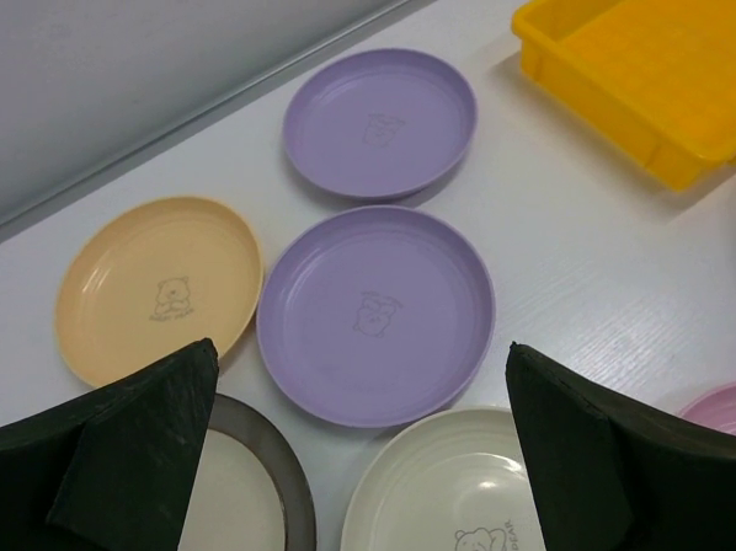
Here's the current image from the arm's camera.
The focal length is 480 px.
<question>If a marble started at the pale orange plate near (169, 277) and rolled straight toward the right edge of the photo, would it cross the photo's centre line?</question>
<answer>yes</answer>
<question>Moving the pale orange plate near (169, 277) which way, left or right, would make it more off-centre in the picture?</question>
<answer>left</answer>
